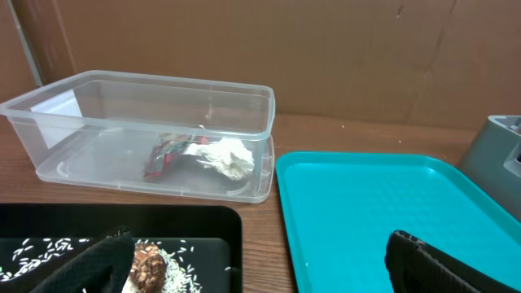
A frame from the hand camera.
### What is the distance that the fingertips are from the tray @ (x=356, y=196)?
311 millimeters

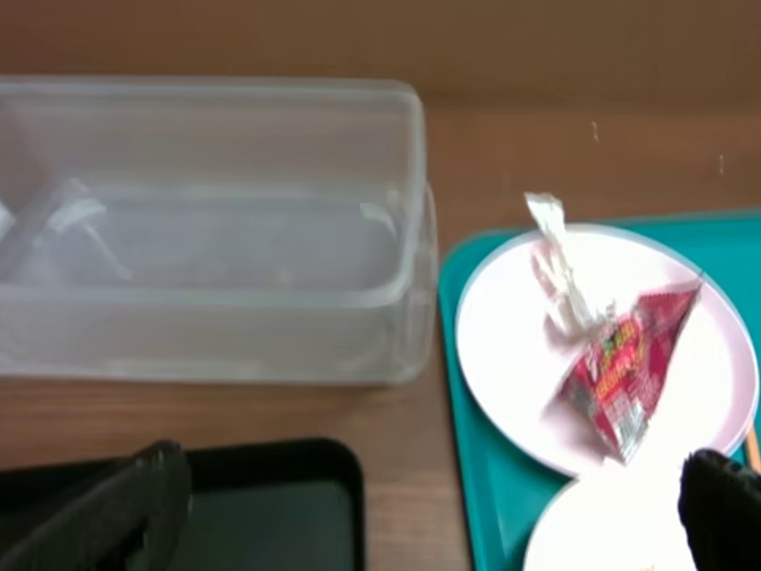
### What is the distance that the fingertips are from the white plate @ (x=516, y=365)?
241 millimeters

